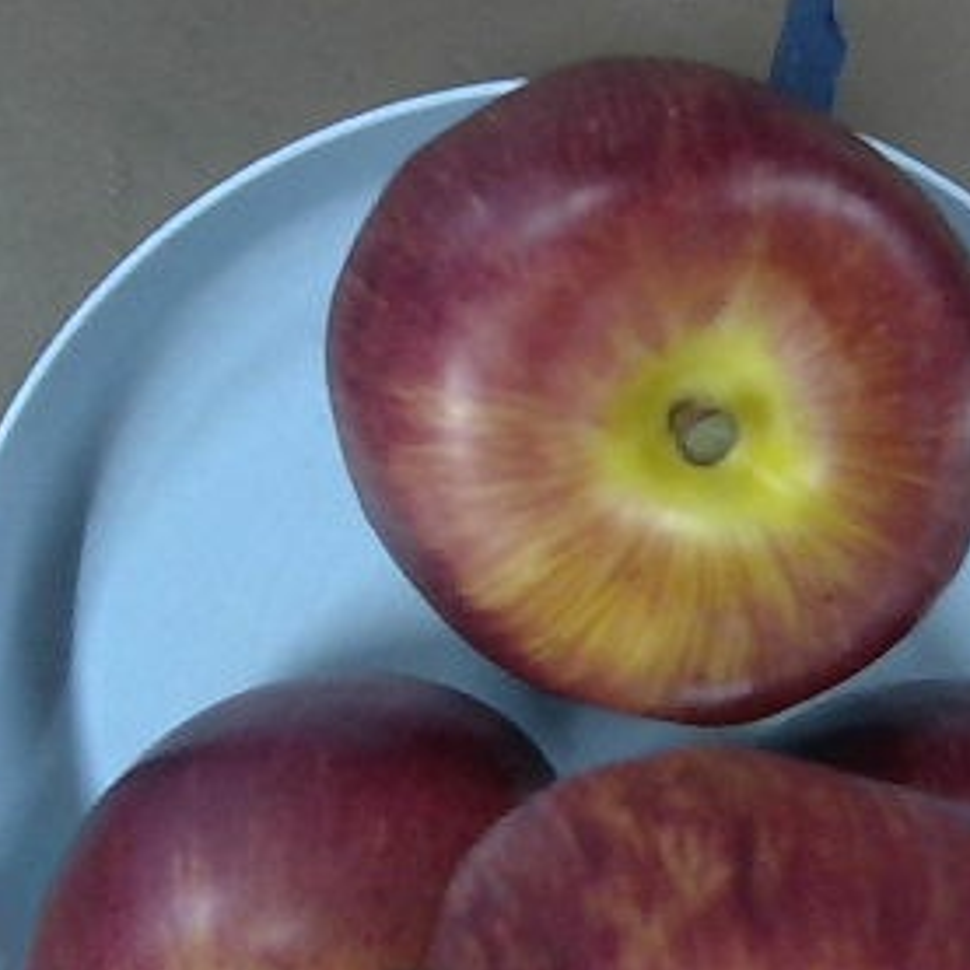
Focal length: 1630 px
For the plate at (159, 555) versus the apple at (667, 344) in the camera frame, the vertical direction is down.
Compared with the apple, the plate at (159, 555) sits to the left in the photo.
